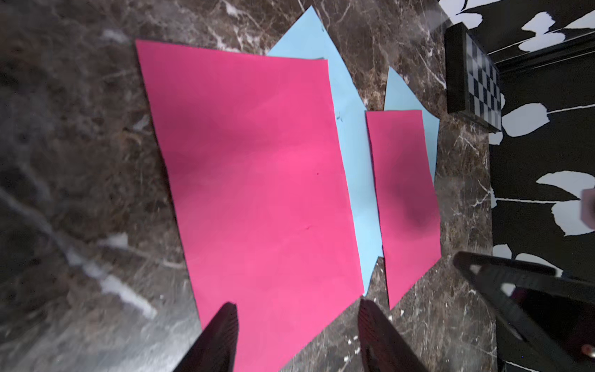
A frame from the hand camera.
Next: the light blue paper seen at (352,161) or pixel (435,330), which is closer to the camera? the light blue paper seen at (352,161)
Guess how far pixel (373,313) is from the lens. 0.086 metres
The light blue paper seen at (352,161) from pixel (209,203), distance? 0.145 metres
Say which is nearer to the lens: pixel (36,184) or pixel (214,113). pixel (36,184)
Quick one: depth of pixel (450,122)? 0.425 metres
